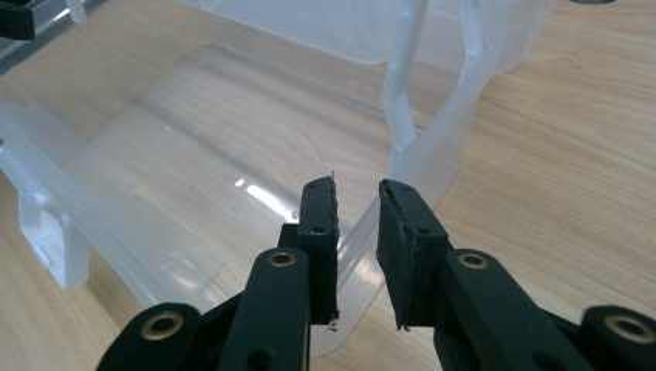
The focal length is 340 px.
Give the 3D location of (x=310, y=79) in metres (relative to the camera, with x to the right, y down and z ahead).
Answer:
(-0.014, -0.095, 0.298)

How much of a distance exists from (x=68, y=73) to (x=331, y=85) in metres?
0.328

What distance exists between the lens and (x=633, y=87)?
228 mm

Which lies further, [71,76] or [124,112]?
[71,76]

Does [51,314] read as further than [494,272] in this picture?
Yes

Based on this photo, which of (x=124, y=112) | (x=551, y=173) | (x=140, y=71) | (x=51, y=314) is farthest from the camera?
(x=140, y=71)

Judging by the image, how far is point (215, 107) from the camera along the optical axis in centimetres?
30.5

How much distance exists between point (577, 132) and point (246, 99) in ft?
0.835

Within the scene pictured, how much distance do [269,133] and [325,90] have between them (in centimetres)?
6.2

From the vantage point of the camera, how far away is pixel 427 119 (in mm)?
249

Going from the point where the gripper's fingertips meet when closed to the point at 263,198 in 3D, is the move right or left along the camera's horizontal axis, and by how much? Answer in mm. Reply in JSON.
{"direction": "left", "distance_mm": 54}

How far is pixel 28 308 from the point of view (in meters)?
0.235

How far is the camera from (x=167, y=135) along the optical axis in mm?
298

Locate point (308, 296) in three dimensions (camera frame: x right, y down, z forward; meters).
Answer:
(-0.003, 0.021, 0.065)

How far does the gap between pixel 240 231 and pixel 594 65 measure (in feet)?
0.926

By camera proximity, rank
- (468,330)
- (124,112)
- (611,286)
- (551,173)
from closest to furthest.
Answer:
(468,330) < (611,286) < (551,173) < (124,112)

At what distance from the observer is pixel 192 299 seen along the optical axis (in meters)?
0.213

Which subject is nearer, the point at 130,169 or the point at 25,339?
the point at 25,339

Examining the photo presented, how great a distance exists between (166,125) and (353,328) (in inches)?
9.50

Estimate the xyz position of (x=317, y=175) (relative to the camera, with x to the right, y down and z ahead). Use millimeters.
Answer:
(-6, -8, 243)

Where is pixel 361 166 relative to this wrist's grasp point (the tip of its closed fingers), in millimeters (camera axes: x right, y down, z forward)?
(16, -23, 127)

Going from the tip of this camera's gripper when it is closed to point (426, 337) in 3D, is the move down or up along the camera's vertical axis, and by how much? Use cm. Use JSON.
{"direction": "down", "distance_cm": 7.1}

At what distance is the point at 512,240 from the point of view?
0.192 m

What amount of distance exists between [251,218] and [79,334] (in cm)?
13.2

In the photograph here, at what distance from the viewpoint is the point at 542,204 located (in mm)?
199

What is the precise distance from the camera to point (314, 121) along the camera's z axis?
0.271 meters

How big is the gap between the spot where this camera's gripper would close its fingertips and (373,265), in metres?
0.098
